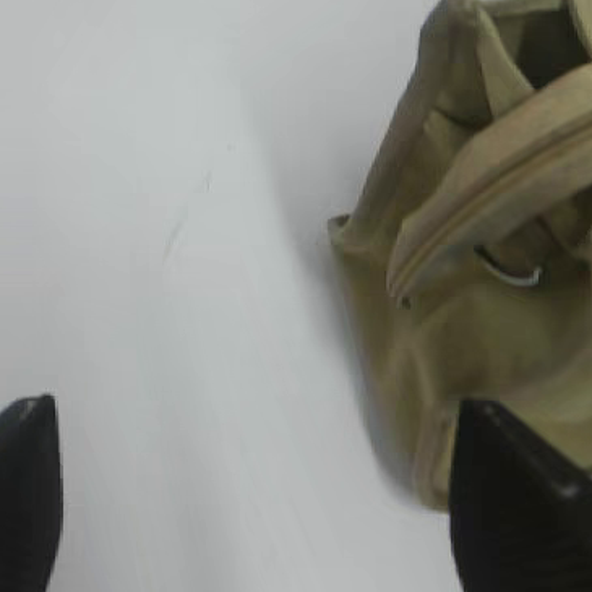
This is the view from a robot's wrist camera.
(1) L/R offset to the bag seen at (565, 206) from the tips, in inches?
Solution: right: 3.6
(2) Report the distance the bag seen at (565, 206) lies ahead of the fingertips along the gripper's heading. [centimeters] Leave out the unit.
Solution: 12.3
